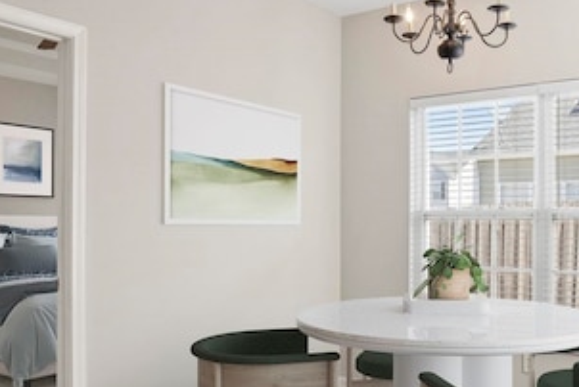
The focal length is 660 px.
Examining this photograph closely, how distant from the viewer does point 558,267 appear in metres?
3.84

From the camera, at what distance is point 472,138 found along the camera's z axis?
4244 millimetres

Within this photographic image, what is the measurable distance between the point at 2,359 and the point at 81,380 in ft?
6.23

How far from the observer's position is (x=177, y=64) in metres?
3.64

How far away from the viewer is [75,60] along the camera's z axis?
10.4 ft

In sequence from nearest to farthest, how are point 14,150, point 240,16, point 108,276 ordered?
point 108,276
point 240,16
point 14,150

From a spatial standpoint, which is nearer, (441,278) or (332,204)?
(441,278)

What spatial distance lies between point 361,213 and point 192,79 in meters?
1.60

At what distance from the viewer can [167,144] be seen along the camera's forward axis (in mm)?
3577

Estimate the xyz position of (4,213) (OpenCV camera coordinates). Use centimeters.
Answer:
(-275, 21, 691)

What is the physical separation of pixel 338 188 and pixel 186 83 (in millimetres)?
1516

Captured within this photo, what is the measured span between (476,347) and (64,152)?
6.82 ft

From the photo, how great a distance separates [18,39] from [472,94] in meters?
3.94

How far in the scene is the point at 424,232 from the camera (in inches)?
174

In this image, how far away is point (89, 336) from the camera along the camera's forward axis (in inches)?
126

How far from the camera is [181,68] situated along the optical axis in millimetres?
3662

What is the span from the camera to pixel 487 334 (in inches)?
83.8

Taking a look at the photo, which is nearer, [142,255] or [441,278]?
[441,278]

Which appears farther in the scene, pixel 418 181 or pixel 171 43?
pixel 418 181

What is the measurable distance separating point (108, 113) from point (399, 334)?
6.14 ft

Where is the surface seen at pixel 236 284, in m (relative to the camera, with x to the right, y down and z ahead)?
(-0.30, 0.54, 3.97)

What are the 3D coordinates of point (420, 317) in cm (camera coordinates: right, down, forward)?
(52, 49, 254)

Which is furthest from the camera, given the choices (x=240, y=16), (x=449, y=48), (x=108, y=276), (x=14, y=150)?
(x=14, y=150)
